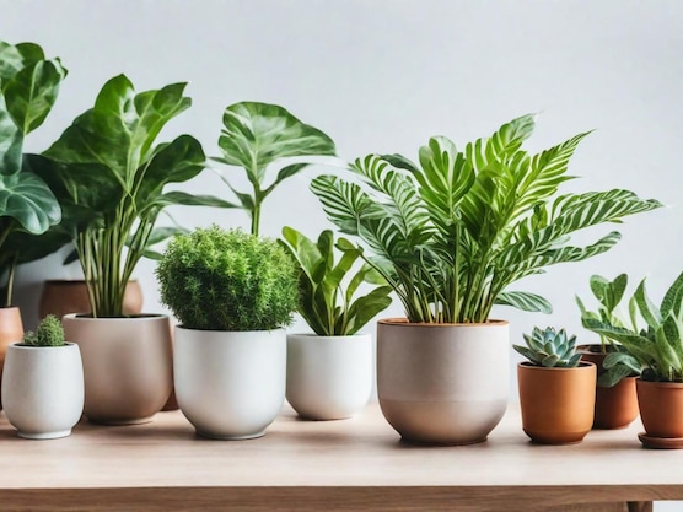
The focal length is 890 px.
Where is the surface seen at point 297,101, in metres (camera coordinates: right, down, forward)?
(-0.07, -0.26, 1.50)

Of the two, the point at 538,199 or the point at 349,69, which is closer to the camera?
the point at 538,199

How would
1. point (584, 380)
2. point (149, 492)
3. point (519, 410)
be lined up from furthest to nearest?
1. point (519, 410)
2. point (584, 380)
3. point (149, 492)

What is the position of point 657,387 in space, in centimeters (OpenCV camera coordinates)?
(39, 16, 110)

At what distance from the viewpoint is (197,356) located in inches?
44.7

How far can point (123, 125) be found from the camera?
1.18 m

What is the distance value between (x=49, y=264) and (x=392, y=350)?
66 centimetres

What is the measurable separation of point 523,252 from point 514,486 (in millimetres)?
306

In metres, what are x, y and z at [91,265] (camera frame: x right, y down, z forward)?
(-0.37, 0.01, 1.31)

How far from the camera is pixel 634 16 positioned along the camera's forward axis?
1.51 meters

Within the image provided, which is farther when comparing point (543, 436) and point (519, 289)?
point (519, 289)

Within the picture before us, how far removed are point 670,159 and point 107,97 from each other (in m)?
0.94

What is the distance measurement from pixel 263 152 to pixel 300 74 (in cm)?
31

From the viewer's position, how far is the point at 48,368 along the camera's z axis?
113 cm

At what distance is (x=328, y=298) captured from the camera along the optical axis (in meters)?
1.29

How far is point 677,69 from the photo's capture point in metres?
1.52

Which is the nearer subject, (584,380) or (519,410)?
(584,380)

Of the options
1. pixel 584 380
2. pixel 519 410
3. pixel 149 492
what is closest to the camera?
pixel 149 492

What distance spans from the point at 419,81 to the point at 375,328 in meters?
0.43

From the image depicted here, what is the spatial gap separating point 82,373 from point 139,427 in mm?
109

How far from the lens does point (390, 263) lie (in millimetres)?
1221

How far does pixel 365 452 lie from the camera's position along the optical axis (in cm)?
109

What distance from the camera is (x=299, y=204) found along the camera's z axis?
1519 millimetres
